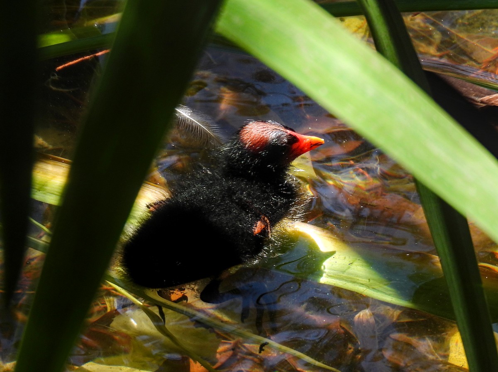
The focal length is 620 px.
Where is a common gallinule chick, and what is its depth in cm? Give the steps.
Position in the image: (220, 209)
Edge pixels: (135, 282), (310, 136)
Size in the image = √((310 − 135)² + (282 − 136)²) = 228 px
Real size ≈ 8.5 cm
Distance = focal length × real size ÷ size in the image = 620 × 8.5 ÷ 228 = 23.1 cm
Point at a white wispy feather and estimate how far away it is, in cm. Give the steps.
Position in the image: (198, 126)
Edge pixels: (175, 109), (221, 144)
Size in the image = √((221 − 175)² + (144 − 109)²) = 58 px
Real size ≈ 2.5 cm
Distance = focal length × real size ÷ size in the image = 620 × 2.5 ÷ 58 = 26.7 cm
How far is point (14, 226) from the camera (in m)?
0.112
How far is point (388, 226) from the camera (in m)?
0.238
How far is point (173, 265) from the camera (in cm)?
21.6
